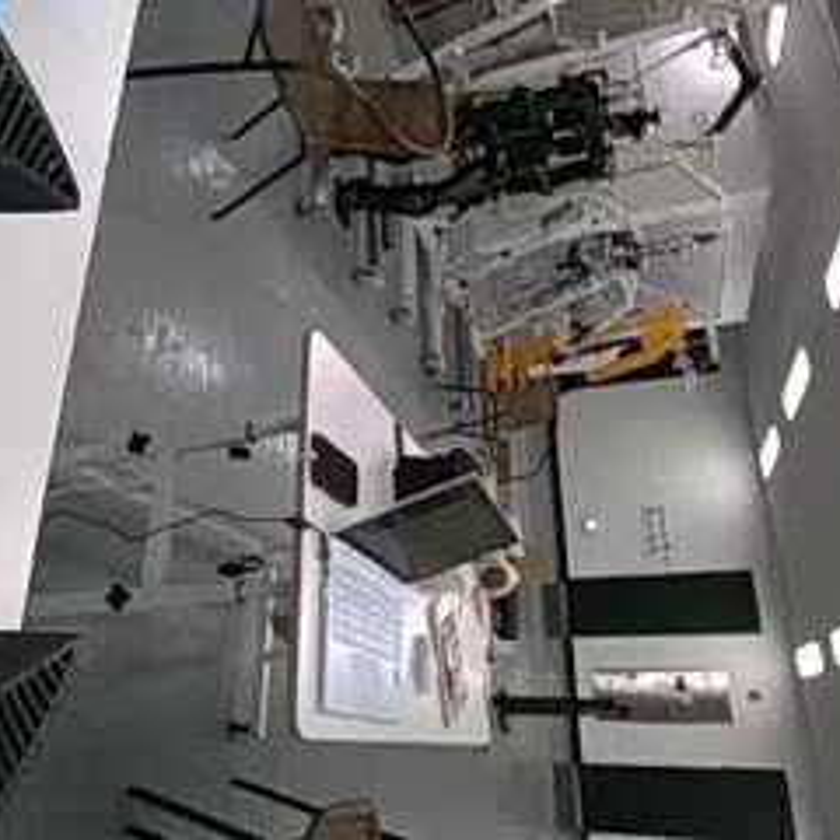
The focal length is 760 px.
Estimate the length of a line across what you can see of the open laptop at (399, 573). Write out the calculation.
True span ≈ 35.2 cm
Edge pixels: (322, 690), (463, 478)
Span in pixels = √((463 − 322)² + (690 − 478)²) = 255 px
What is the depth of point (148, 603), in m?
1.21
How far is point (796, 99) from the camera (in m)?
5.83
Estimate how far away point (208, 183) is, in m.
2.38
